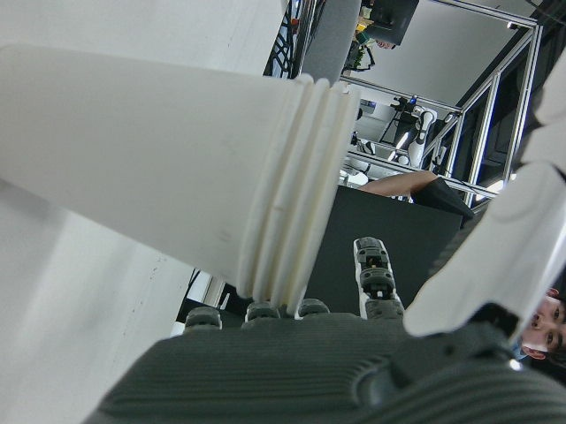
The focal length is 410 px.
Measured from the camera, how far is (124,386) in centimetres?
7.9

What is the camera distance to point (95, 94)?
5.16 inches

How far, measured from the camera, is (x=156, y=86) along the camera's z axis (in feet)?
0.423

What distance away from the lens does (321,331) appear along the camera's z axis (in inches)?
3.70

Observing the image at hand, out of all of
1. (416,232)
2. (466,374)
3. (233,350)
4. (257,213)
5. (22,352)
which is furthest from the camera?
(416,232)

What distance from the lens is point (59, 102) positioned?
0.133 m

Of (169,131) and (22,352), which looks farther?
(22,352)

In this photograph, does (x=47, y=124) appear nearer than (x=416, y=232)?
Yes

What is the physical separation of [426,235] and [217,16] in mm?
456

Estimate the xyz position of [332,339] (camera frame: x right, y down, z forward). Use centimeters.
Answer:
(1.0, 2.7, 9.0)

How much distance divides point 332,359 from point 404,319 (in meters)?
0.017

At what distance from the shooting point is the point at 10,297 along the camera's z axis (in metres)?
0.185

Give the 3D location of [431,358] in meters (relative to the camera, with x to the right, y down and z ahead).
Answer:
(0.026, 0.026, 0.073)

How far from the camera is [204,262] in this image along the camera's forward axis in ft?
0.447

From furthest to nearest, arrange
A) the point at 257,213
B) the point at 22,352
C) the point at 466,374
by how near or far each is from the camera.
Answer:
the point at 22,352, the point at 257,213, the point at 466,374

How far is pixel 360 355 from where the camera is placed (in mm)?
83

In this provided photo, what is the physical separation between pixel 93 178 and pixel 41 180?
0.084ft

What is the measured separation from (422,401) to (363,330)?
28 millimetres

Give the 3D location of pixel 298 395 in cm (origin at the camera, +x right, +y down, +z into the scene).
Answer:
(0.3, 3.2, 7.4)

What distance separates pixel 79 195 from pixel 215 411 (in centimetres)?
9.9

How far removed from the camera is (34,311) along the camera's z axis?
20.6 cm

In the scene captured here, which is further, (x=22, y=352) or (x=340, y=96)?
(x=22, y=352)

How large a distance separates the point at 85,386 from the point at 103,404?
0.250m
